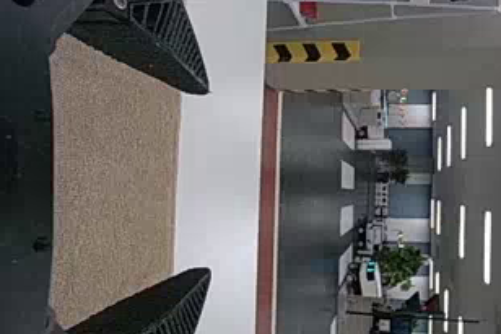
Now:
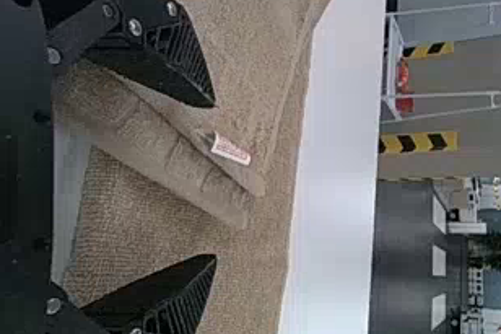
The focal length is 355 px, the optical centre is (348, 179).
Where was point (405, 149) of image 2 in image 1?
[310, 57]
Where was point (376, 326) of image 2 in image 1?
[287, 232]
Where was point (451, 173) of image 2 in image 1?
[355, 85]
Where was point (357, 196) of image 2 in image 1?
[242, 68]
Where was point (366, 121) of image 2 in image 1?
[251, 0]
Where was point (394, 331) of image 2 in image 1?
[305, 237]
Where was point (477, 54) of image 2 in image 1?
out of view
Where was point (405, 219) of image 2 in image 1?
[315, 134]
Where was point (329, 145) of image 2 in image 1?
[211, 12]
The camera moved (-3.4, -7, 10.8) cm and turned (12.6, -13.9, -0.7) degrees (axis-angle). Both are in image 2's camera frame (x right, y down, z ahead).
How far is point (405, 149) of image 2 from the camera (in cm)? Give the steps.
Match in image 1: (310, 57)
Lens distortion: small
With the camera's turn undone = (310, 57) rotated by (-12.6, 13.9, 0.7) degrees = (398, 140)
Shift in y = 140 − 149 = -9 px, too small to triangulate
Estimated depth ≈ 224.1 cm
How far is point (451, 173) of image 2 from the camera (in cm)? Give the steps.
Match in image 1: (355, 85)
Lens distortion: small
With the camera's turn undone = (355, 85) rotated by (-12.6, 13.9, 0.7) degrees = (443, 164)
Shift in y = 164 − 173 = -9 px, too small to triangulate
Estimated depth ≈ 269.0 cm
